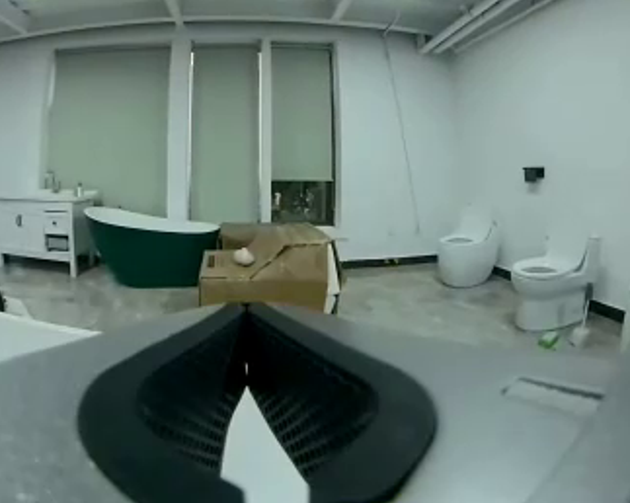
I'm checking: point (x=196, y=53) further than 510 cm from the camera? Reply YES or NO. NO
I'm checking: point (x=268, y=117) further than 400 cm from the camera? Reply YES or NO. NO
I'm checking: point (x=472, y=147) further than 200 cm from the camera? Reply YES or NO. YES
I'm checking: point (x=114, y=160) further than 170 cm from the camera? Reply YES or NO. YES
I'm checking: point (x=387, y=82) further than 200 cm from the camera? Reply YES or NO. YES
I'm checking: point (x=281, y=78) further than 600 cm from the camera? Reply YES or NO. NO
